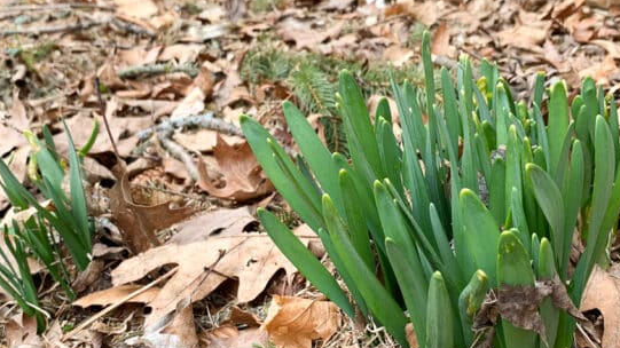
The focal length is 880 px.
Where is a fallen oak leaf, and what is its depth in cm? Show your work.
Pixel: (205, 270)
Edges: (114, 284), (285, 259)
Size in pixels = sqrt((285 - 114)^2 + (284 - 259)^2) = 173 px
Physical size: about 13.2 cm
Depth = focal length * physical size / size in pixels = 880 * 13.2 / 173 = 67.1 cm
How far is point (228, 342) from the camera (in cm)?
61.1
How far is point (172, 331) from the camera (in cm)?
62.4
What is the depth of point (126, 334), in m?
0.656
